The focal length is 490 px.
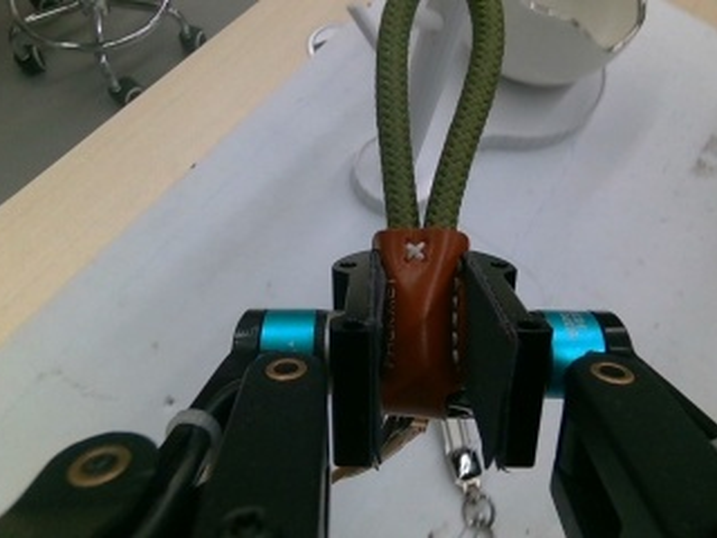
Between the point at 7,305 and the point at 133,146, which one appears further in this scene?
the point at 133,146

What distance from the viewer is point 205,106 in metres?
0.363

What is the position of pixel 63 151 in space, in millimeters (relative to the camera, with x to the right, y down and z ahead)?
(-615, -246, 1019)

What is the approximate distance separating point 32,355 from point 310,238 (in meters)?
0.166

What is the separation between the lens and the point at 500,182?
339 mm

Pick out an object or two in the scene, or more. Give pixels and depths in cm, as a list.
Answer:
- metal clasp [464,458]: 25.7 cm

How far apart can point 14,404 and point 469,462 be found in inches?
9.45

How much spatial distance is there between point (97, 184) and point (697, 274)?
41.4cm

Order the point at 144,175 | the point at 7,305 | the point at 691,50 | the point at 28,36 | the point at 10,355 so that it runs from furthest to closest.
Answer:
the point at 28,36 > the point at 691,50 > the point at 144,175 > the point at 7,305 > the point at 10,355

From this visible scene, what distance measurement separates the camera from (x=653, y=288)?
318 millimetres

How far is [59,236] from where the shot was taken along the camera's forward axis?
1.025 feet

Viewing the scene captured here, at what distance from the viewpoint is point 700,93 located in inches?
15.52

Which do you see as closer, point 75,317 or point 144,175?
point 75,317

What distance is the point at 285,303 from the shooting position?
0.289 meters

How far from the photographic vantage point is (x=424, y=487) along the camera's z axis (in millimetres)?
257

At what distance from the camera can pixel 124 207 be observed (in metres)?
0.325

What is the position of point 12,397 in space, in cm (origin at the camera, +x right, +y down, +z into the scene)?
(-18.1, 6.7, 25.6)

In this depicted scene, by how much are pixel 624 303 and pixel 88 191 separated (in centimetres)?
36.2
